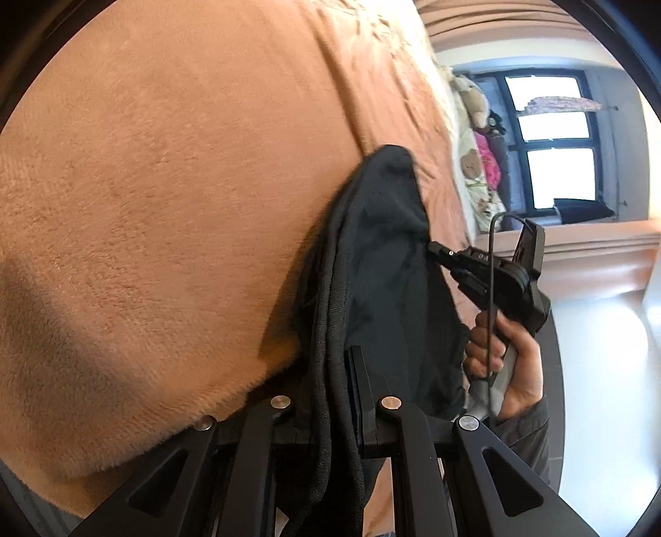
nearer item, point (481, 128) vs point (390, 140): point (390, 140)
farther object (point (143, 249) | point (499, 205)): point (499, 205)
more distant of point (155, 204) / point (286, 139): point (286, 139)
